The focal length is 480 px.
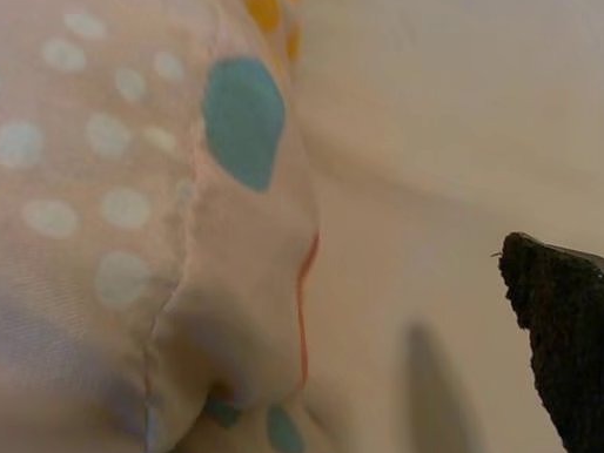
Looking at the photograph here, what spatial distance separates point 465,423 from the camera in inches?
5.97

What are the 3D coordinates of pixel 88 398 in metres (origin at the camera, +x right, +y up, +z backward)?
(-0.027, -0.022, -0.062)

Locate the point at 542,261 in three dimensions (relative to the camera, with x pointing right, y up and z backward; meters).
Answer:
(0.045, -0.007, -0.089)

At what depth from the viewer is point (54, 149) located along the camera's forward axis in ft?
0.21

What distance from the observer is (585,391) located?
73mm

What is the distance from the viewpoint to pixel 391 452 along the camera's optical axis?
0.15m

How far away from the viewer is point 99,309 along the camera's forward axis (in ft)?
0.20

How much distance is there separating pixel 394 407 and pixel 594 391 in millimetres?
94

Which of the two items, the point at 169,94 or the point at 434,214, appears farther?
the point at 434,214

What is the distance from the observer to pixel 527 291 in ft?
0.31

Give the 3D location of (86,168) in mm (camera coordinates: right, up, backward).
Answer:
(-30, 8, -66)

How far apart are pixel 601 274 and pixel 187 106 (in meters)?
0.07

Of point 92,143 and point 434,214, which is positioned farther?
point 434,214

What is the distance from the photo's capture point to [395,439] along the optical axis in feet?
0.50

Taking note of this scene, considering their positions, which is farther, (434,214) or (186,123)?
(434,214)

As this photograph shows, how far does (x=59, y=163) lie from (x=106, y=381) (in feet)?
0.10

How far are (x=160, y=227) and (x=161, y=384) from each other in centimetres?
2.1

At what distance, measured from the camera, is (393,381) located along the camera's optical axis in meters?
0.16

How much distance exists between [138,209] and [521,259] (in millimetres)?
75

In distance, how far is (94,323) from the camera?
0.06 meters
